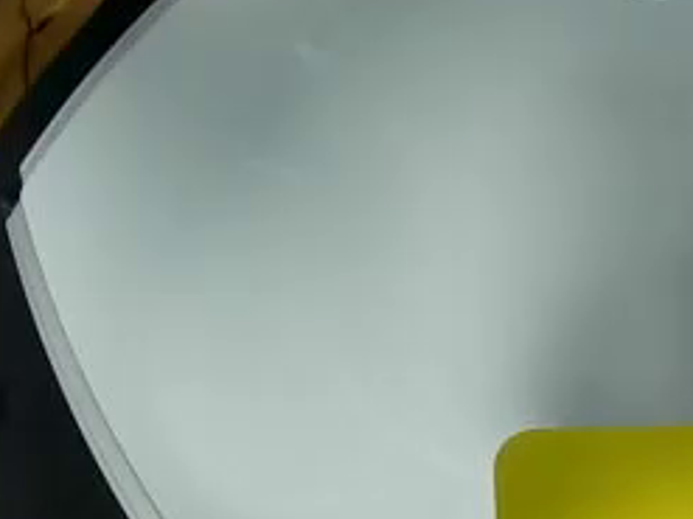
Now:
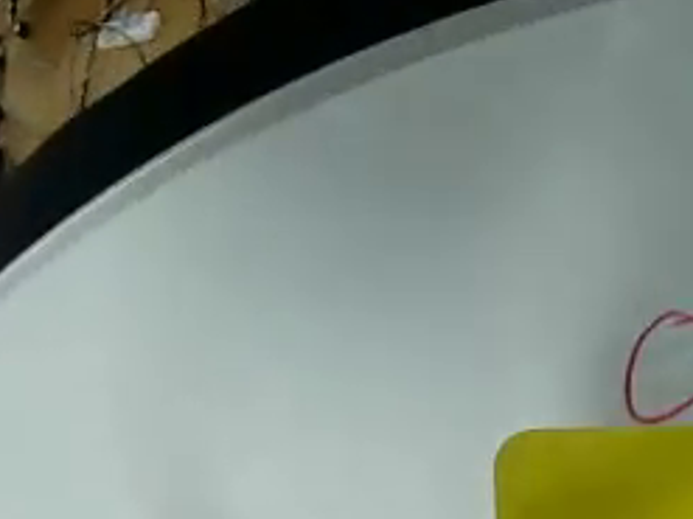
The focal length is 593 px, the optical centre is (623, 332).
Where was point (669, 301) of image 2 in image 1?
out of view
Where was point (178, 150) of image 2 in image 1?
out of view
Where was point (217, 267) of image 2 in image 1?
out of view
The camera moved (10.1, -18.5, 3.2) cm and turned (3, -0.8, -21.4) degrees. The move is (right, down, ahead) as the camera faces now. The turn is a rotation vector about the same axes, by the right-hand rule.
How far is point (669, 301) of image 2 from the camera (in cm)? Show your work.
Match in image 1: out of view, so can't triangulate
Estimated depth ≈ 19.6 cm
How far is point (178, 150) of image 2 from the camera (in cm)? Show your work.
Match in image 1: out of view, so can't triangulate
Estimated depth ≈ 18.9 cm
